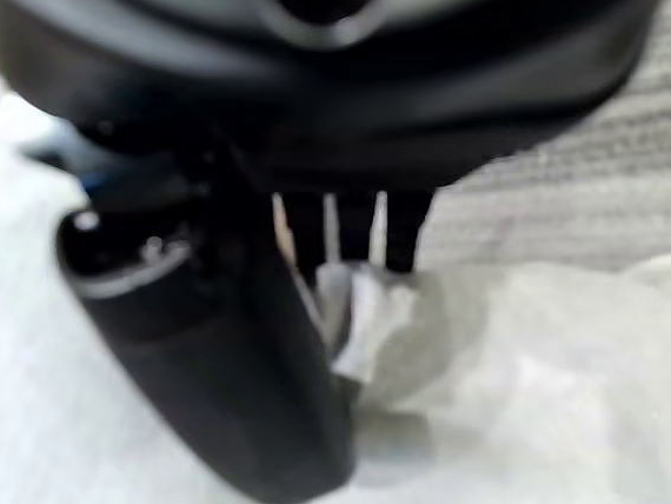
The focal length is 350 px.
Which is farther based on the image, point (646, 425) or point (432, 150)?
point (646, 425)

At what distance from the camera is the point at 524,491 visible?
99mm

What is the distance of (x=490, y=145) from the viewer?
60 millimetres

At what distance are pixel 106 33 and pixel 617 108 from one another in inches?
9.34

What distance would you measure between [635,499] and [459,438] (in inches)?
1.87

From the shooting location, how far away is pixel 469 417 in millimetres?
111

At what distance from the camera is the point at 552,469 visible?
0.10 meters

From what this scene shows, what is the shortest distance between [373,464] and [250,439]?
2.30 inches

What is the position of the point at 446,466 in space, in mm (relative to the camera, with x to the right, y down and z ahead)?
(35, 67, 108)

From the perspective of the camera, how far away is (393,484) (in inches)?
4.28

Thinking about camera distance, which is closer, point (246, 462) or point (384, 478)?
point (246, 462)

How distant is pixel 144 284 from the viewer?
0.167 feet

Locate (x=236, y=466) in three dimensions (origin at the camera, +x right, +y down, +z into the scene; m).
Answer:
(-0.021, 0.045, 0.075)

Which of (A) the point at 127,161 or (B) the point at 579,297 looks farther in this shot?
(B) the point at 579,297

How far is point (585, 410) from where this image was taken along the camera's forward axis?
0.11 meters

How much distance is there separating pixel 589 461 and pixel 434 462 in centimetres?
4.4

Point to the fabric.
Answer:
(539, 367)

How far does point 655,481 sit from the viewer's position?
92 millimetres
